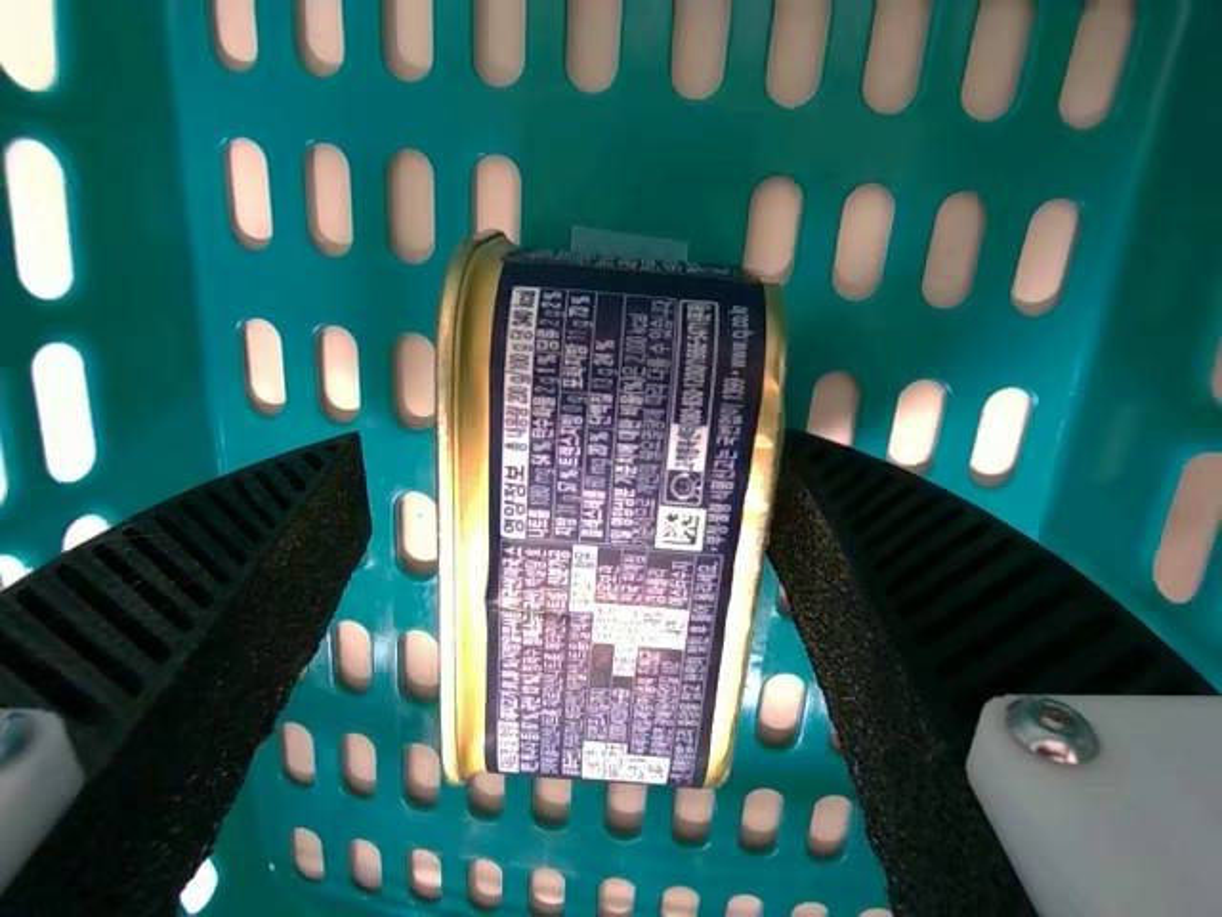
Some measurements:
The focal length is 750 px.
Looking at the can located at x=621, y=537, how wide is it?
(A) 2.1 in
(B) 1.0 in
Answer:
(A) 2.1 in
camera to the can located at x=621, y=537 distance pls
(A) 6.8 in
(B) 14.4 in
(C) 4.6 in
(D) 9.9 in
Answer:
(C) 4.6 in
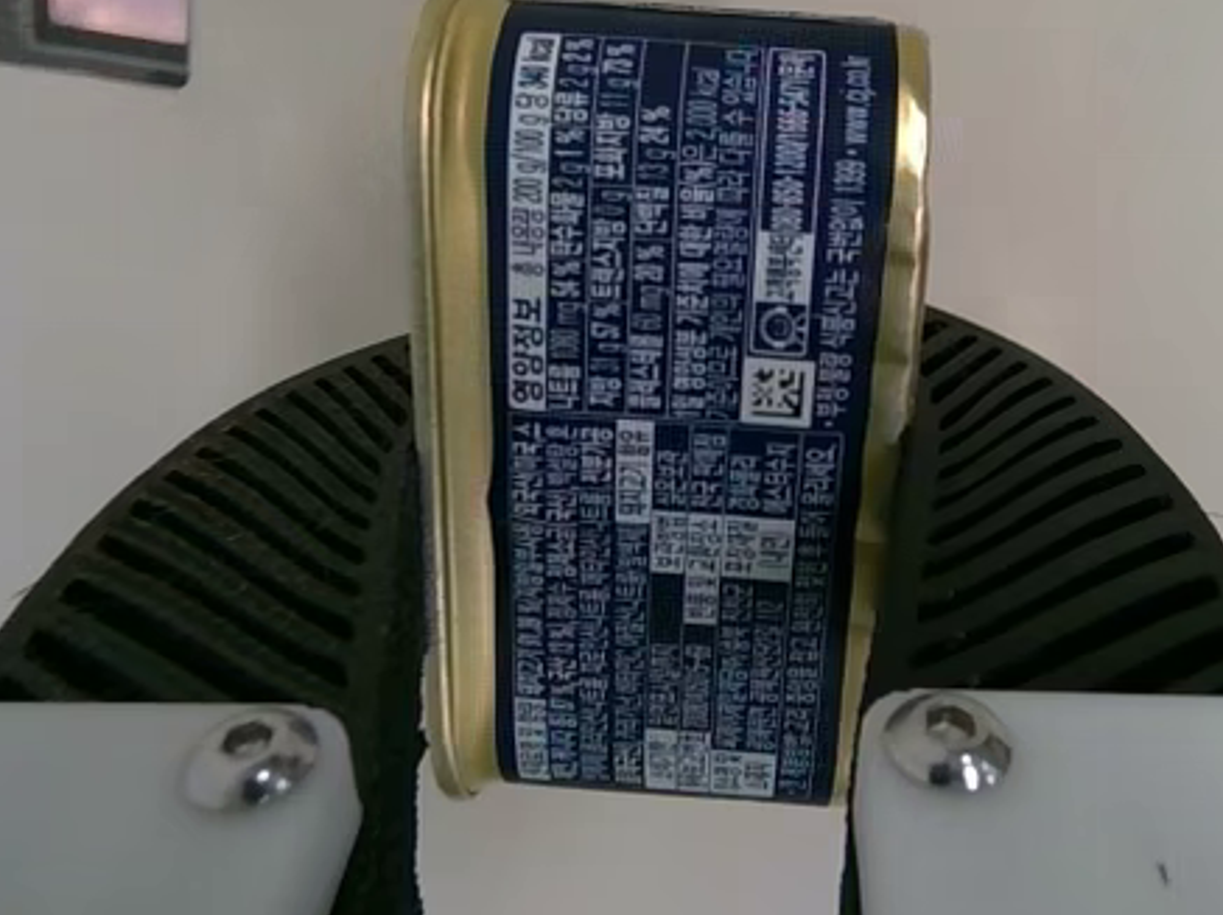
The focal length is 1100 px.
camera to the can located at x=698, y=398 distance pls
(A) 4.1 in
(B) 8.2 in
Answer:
(A) 4.1 in
